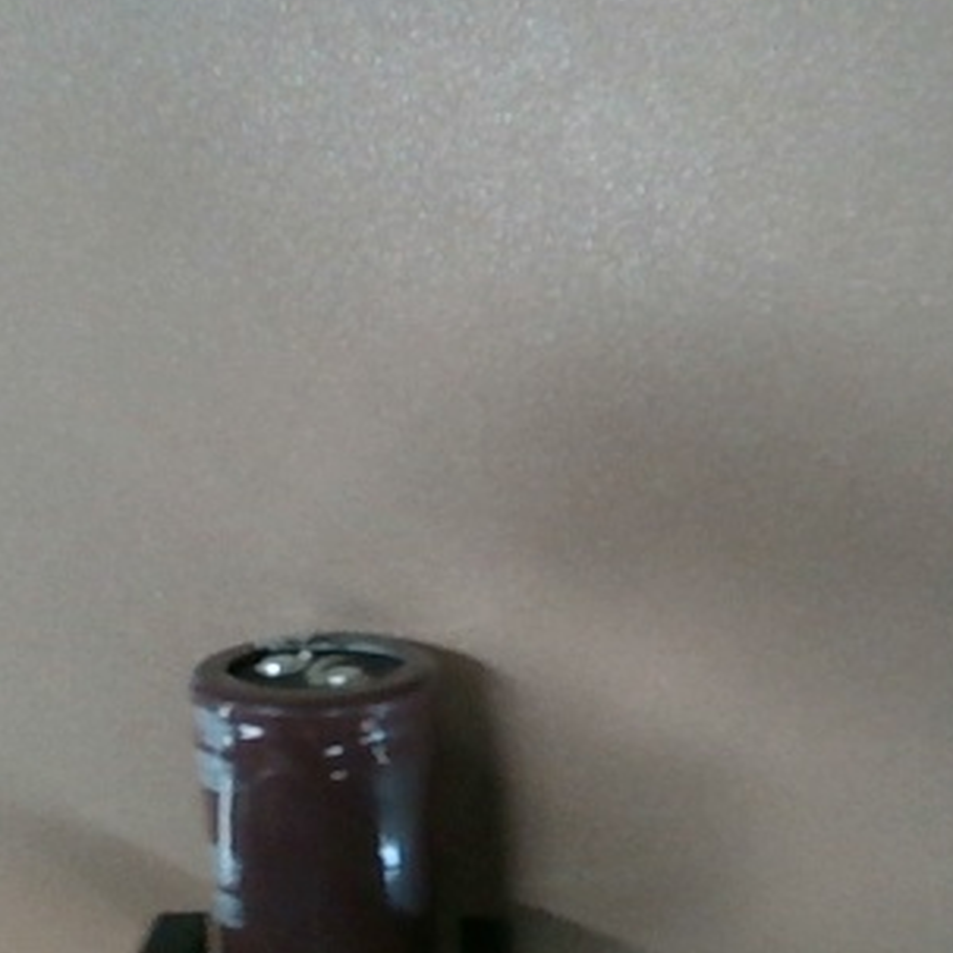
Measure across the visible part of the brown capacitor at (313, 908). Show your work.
Actual span ≈ 2.6 cm
Opposite edges: (216, 911), (430, 906)
Span in pixels = √((430 - 216)² + (911 - 906)²) = 214 px
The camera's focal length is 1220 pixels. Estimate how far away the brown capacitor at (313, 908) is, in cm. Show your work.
Distance from the camera = focal length · actual span / span in pixels = 1220 · 2.6 / 214 = 14.8 cm
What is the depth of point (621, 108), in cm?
13.6
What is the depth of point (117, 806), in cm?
17.9
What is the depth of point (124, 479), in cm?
16.8
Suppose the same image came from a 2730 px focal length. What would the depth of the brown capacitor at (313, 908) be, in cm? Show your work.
Distance from the camera = focal length · actual span / span in pixels = 2730 · 2.6 / 214 = 33.2 cm
